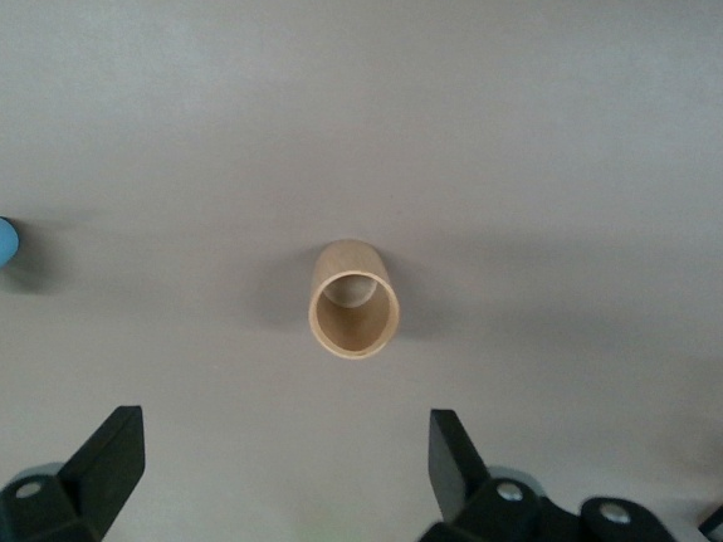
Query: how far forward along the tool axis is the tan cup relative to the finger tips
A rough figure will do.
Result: 38 cm or so.
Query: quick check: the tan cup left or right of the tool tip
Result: Right for the tan cup.
